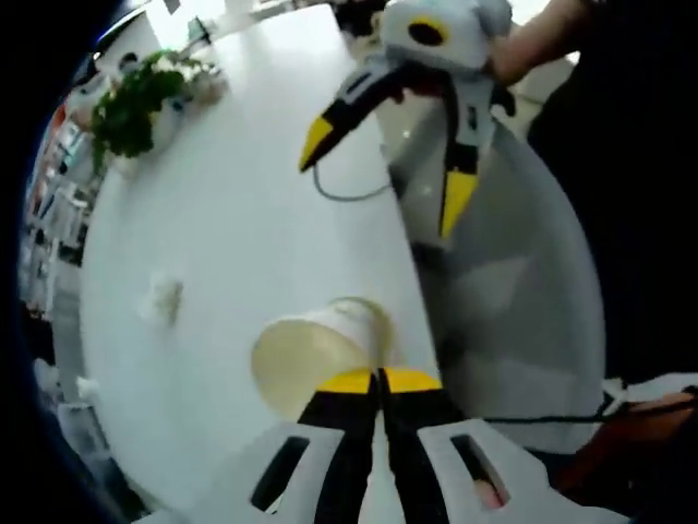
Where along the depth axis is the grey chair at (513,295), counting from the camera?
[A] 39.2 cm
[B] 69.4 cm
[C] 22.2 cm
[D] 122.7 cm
[C]
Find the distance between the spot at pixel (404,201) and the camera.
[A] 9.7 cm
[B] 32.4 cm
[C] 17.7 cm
[B]
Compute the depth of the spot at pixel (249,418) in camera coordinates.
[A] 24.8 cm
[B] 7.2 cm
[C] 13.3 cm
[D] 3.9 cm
[A]
